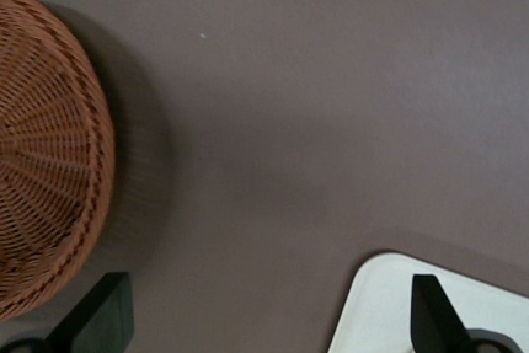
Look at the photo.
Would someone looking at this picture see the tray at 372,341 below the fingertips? yes
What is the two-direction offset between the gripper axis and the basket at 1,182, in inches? 10.3 to the left, 1.6 down
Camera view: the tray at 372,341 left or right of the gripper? right
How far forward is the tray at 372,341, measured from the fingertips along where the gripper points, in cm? 22.2
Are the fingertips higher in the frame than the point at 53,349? yes
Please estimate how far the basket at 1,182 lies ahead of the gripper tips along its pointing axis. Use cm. 25.6
